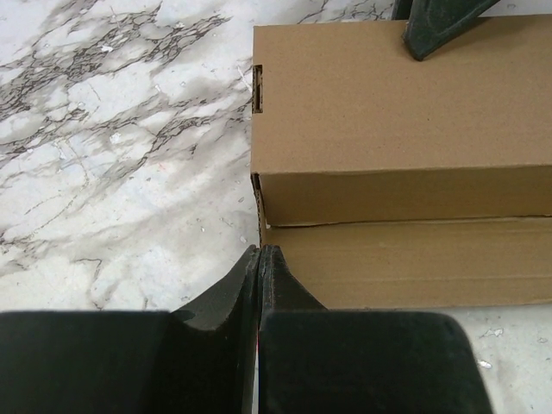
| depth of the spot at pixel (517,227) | 17.5 cm |
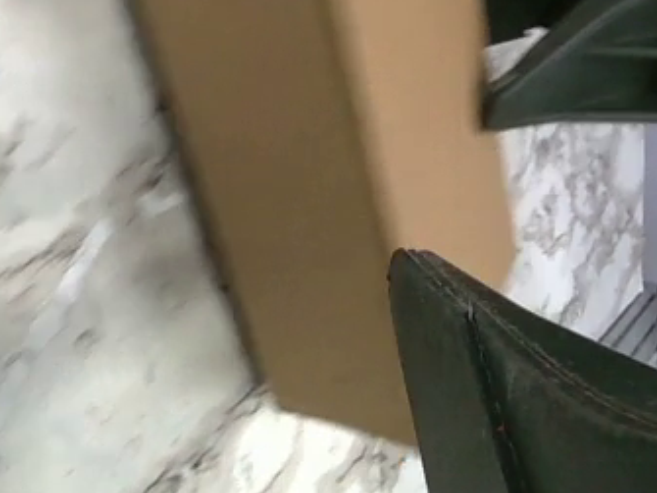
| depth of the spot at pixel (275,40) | 16.3 cm |
